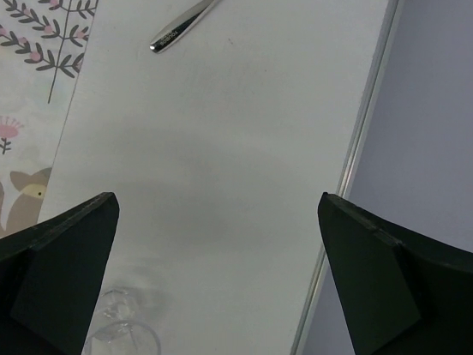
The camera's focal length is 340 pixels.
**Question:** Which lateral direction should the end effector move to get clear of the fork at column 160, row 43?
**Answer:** Right.

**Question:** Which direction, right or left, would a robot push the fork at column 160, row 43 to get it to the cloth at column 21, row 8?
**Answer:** Left.

